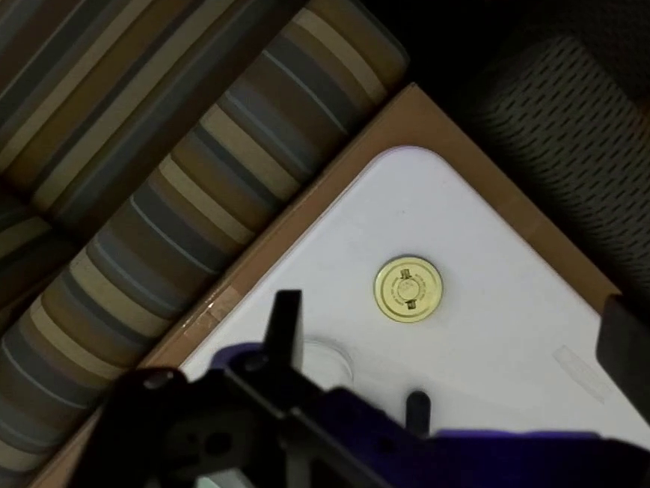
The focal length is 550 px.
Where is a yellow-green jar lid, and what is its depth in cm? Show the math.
Pixel: (408, 289)
Endpoints: (374, 289), (442, 289)
Span in pixels = 442 − 374 = 68 px
True span ≈ 6.6 cm
Distance = focal length × true span ÷ span in pixels = 550 × 6.6 ÷ 68 = 53.4 cm
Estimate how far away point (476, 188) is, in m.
0.549
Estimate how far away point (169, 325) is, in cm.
59.5
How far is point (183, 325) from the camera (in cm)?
57.7
